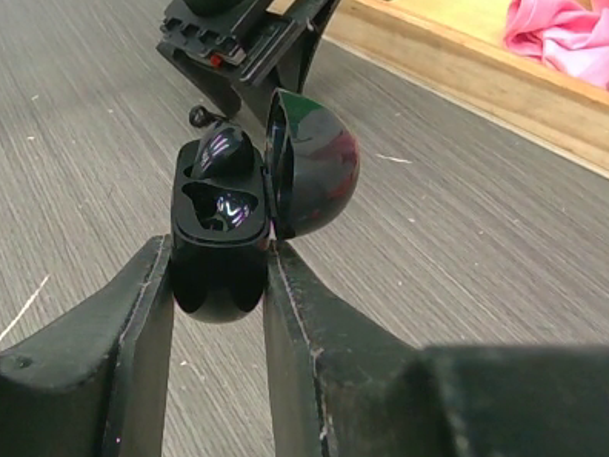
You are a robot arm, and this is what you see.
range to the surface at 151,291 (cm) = 10.6
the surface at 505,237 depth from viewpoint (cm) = 38.9
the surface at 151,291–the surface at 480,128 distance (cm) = 40.4
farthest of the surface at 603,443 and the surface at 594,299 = surface at 594,299
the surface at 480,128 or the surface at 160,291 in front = surface at 160,291
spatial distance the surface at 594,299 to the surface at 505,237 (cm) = 5.8
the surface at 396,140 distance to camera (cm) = 45.2
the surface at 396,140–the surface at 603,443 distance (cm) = 42.8
